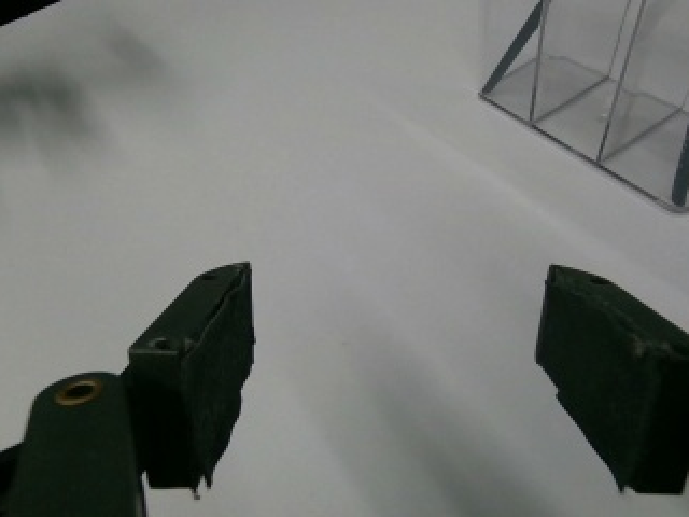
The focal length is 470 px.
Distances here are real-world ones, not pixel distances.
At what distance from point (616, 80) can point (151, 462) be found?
20.1 cm

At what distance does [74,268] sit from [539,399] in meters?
0.23

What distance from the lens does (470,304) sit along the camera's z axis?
184mm

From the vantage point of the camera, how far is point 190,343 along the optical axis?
0.231 feet

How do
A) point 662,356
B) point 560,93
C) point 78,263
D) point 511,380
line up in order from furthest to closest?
point 78,263, point 560,93, point 511,380, point 662,356

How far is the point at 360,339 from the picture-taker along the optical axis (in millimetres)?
185

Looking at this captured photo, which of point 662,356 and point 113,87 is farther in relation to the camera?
point 113,87

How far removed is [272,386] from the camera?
0.18 m

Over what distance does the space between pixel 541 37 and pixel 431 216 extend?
0.295ft

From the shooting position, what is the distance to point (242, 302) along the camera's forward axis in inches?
3.57

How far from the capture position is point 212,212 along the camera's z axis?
25.1 cm

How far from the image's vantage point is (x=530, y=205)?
0.21 meters

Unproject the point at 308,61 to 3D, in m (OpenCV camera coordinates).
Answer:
(-0.024, -0.137, 0.325)

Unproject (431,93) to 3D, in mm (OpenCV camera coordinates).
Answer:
(51, -96, 273)

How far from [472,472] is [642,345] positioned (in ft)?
0.32

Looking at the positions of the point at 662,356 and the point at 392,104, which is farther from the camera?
the point at 392,104

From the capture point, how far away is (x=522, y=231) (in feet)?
0.66

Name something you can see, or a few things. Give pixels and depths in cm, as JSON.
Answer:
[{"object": "holder", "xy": [629, 110], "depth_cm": 18.3}]
